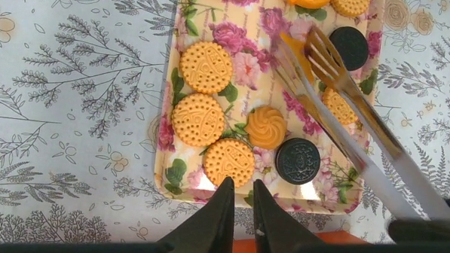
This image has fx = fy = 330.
Would the black cookie at 298,159 be on the left or right hand side of a person looking over the camera's shoulder?
Right

Suppose a camera move to centre the black cookie at 298,159 is too small. Which side of centre will the black cookie at 298,159 still be on, left or right?
Right

